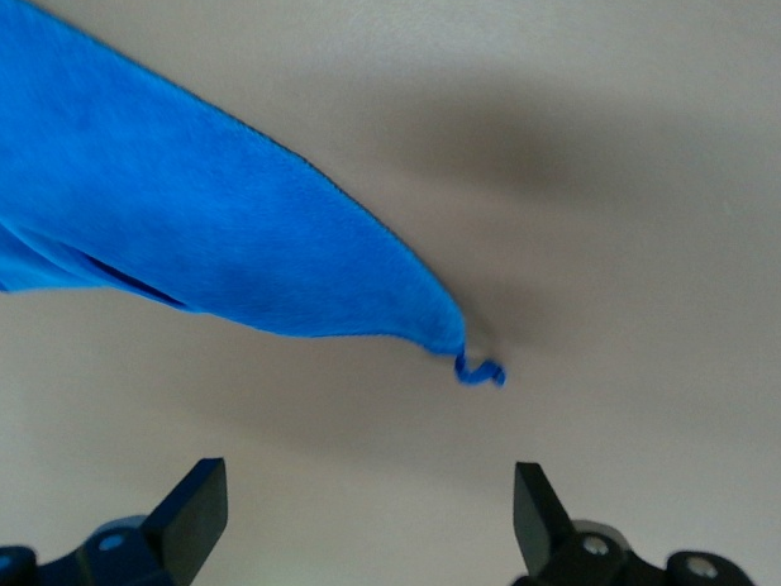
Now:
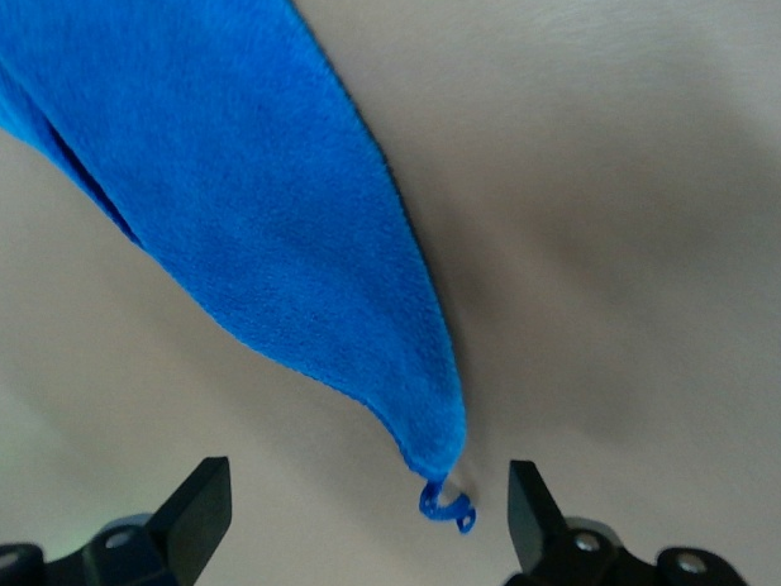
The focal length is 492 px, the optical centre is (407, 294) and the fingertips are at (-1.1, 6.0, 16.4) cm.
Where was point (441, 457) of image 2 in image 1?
[450, 333]
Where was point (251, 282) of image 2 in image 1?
[266, 288]
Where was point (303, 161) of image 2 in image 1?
[256, 189]
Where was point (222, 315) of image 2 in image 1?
[258, 321]
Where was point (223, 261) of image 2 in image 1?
[241, 283]
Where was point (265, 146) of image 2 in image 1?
[228, 193]
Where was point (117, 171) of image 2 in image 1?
[146, 264]
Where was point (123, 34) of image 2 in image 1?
[108, 176]
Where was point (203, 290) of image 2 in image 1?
[237, 310]
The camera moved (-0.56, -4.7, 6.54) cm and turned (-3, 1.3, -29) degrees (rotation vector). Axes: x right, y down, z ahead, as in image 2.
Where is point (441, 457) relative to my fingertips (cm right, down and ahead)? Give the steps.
In image 1: (450, 333)
Lens distortion: small
Corrected for the turn = (450, 333) rotated by (3, -1.3, 29) degrees = (421, 321)
Shift in y = 321 - 457 = -136 px
Pixels from centre = 321 - 294 = 27 px
Depth = (focal length * move down - pixels from centre * move ahead) / shift = (492 * (-4.7) - 27 * 6.54) / (-136) = (-2312.4 - 176.58) / (-136) = -2488.98 / (-136) = 18.3 cm
Right of the camera = (x - centre x) * depth / focal length = (441 - 407) * 18.3 / 492 = 1.3 cm
Down from the camera = (y - centre y) * depth / focal length = (457 - 294) * 18.3 / 492 = 6.1 cm
From the fingertips = (right, down, depth) - fingertips = (1.3, 6.1, 18.3) - (-1.1, 6.0, 16.4) = (2.4, 0.1, 1.9) cm
Would closing now pinch that exact spot? no
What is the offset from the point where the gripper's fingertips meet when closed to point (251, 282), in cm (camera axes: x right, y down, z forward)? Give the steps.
In image 1: (266, 288)
Lens distortion: small
Corrected for the turn = (266, 288) rotated by (3, -1.3, 29) degrees = (281, 192)
Shift in y = 192 - 282 = -90 px
Pixels from centre = 192 - 294 = -102 px
Depth = (focal length * move down - pixels from centre * move ahead) / shift = (492 * (-4.7) - (-102) * 6.54) / (-90) = (-2312.4 - (-667.08)) / (-90) = -1645.32 / (-90) = 18.3 cm
Right of the camera = (x - centre x) * depth / focal length = (251 - 407) * 18.3 / 492 = -5.8 cm
Down from the camera = (y - centre y) * depth / focal length = (282 - 294) * 18.3 / 492 = -0.4 cm
From the fingertips = (right, down, depth) - fingertips = (-5.8, -0.4, 18.3) - (-1.1, 6.0, 16.4) = (-4.7, -6.4, 1.9) cm
Would closing now pinch that exact spot? no
